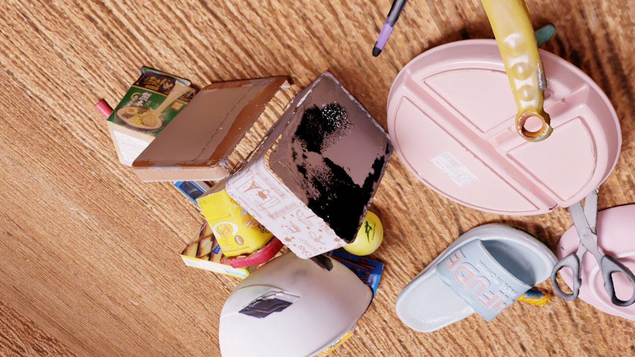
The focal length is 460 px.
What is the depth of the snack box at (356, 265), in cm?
75.5
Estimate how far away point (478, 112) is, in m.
0.45
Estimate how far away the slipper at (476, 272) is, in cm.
60.9
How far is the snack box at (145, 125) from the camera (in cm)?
63.6
